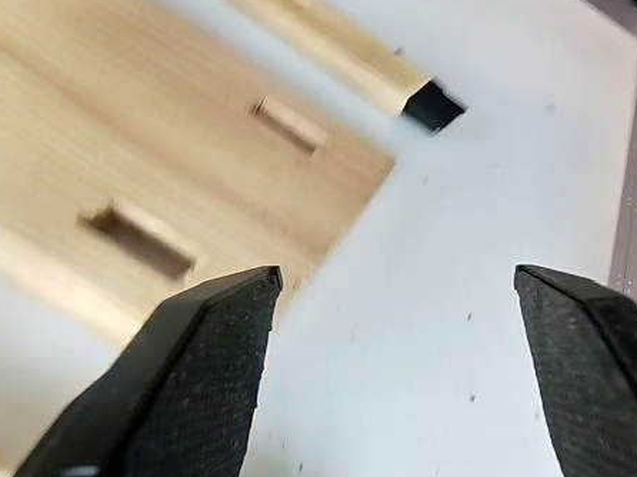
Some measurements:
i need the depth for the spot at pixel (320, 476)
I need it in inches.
~5.9 inches
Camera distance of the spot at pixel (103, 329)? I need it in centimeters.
~15.0 centimeters
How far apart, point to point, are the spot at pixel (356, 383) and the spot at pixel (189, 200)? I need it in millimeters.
~94 millimeters
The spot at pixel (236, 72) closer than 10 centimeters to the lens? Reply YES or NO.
NO
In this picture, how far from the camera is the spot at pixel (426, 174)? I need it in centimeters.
~25.2 centimeters
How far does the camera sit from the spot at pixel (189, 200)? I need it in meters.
~0.167 meters
